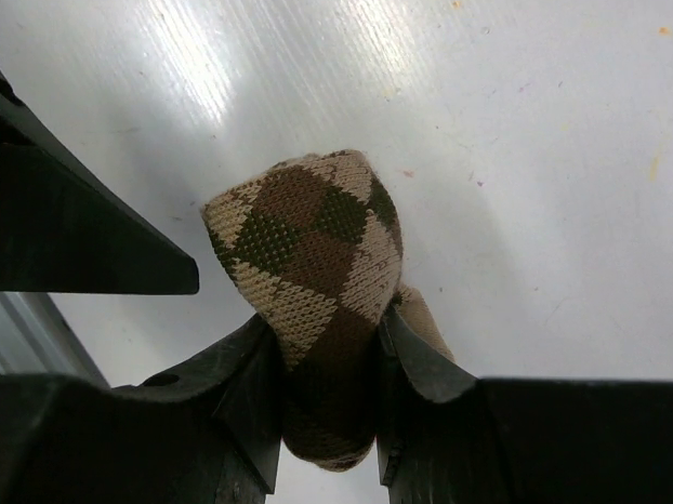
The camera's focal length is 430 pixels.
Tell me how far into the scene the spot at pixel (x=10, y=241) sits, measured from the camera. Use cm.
The spot at pixel (x=10, y=241) sits about 13.5cm away.
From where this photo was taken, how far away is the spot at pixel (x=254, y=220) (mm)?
Estimated at 99mm.
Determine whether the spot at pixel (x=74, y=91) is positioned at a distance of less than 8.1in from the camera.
no
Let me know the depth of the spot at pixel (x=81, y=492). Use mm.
Roughly 30mm from the viewpoint.
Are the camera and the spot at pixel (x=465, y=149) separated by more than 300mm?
no
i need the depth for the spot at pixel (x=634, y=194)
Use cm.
Roughly 23.5cm from the viewpoint.
